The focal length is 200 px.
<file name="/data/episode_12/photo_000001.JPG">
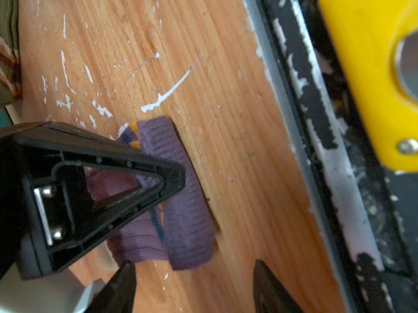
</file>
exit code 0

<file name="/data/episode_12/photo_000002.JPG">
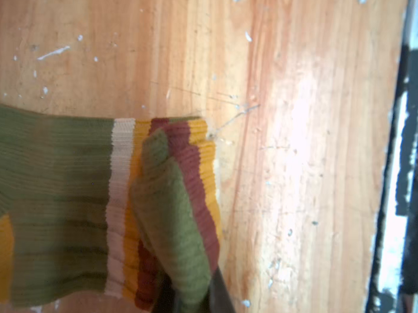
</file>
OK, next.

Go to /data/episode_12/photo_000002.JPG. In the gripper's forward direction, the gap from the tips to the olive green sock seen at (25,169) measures 3.9 cm.
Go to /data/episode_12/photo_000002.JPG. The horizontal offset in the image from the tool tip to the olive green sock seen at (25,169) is 9.4 cm left.
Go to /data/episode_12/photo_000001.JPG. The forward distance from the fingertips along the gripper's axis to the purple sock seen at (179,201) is 3.7 cm.
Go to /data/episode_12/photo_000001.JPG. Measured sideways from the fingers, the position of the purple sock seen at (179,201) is 0.6 cm left.
